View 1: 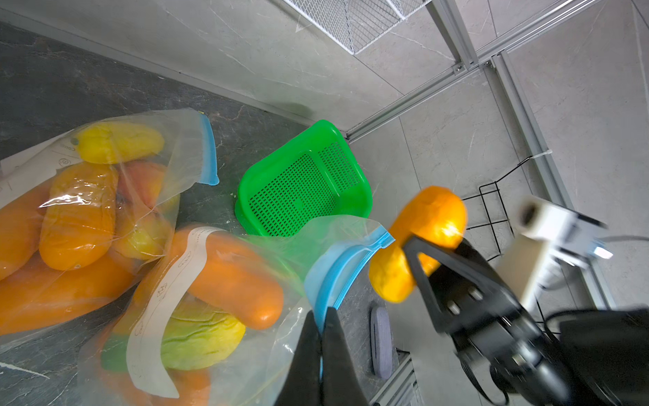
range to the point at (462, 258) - 191 millimetres.
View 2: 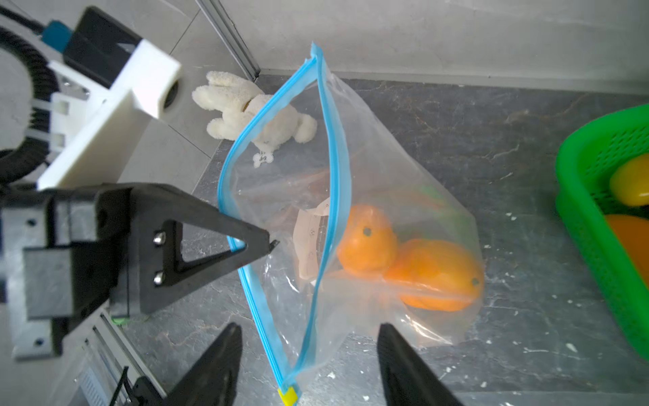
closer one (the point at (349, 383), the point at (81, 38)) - The point at (81, 38).
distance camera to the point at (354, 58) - 510 millimetres.
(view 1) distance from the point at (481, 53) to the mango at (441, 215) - 639 millimetres.
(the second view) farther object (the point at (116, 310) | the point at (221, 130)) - The point at (221, 130).
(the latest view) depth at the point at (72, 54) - 102 millimetres.
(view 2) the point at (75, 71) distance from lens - 104 millimetres.
